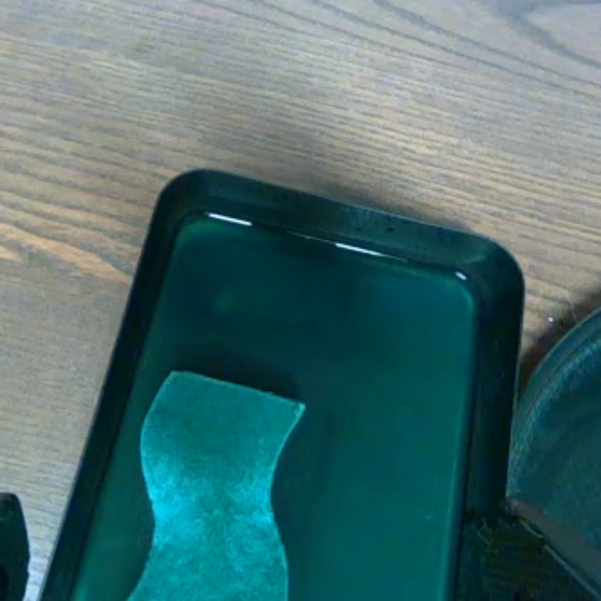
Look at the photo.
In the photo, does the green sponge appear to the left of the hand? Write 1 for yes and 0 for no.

1

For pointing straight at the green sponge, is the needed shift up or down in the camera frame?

Needs to go down.

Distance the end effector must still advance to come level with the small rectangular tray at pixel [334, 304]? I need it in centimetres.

About 22.2cm, forward only.

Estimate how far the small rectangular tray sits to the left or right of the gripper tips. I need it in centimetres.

Close to 4.2cm right.

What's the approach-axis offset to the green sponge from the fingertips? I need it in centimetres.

9.9cm ahead.

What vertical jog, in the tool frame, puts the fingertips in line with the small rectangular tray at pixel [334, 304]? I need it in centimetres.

It's 6.1cm down in the gripper's frame.

